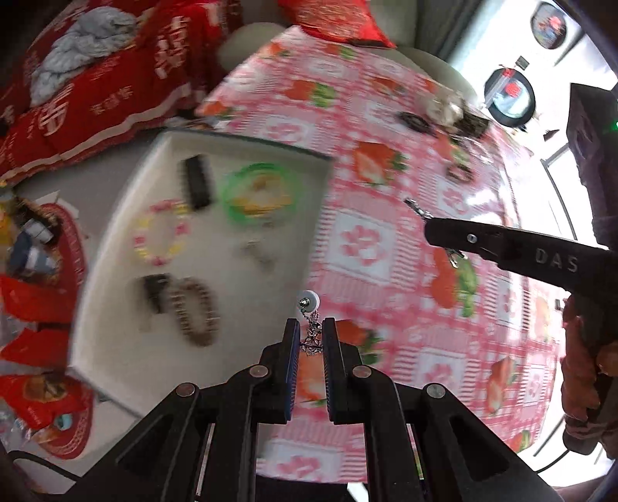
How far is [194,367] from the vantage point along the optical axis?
0.587 ft

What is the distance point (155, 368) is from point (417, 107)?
0.559 metres

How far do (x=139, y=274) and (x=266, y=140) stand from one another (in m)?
0.191

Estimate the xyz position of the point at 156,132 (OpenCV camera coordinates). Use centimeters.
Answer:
(-74.0, -62.7, 83.1)

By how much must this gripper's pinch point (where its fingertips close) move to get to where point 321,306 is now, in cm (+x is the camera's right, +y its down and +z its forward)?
(1.0, 0.4, 8.8)

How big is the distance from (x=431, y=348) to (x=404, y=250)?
11.3 cm

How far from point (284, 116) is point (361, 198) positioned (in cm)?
16.4

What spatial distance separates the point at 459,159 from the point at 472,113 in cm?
16.1

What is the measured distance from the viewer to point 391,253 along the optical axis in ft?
0.806

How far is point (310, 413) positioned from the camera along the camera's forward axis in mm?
189

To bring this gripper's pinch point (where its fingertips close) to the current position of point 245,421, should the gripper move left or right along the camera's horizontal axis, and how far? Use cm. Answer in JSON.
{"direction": "left", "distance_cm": 1.7}

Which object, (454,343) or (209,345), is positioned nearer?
(209,345)

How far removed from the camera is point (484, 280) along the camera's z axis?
26.0 cm

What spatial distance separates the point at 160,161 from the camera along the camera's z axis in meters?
0.225

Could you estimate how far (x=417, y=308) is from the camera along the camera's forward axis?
0.763 feet

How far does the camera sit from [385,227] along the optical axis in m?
0.254

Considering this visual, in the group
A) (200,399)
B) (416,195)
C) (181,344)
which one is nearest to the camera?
(200,399)

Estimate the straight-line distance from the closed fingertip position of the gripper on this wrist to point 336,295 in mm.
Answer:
96

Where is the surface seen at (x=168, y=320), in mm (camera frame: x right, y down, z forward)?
(-131, 52, 186)

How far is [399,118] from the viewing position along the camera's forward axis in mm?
325

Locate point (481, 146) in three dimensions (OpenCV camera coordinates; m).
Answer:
(0.357, -0.247, 0.361)

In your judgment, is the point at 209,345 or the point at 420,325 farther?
the point at 420,325

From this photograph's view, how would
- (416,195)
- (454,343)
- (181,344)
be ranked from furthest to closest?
(416,195) > (454,343) > (181,344)

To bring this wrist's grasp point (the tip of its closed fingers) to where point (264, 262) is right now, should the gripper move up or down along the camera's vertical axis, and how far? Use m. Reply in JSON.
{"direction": "up", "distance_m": 0.037}

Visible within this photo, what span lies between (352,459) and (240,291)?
0.665ft

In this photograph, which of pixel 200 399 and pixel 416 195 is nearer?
pixel 200 399

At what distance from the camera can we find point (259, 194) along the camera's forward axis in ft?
0.768
